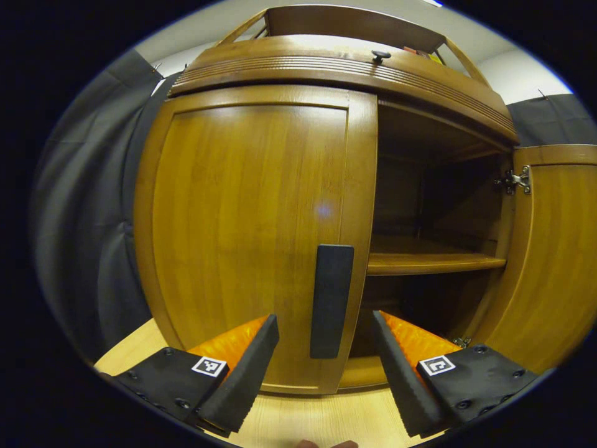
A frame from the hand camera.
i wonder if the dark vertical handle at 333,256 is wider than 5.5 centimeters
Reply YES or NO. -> NO
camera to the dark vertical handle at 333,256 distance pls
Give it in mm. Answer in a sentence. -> In this image, the depth of the dark vertical handle at 333,256 is roughly 171 millimeters.
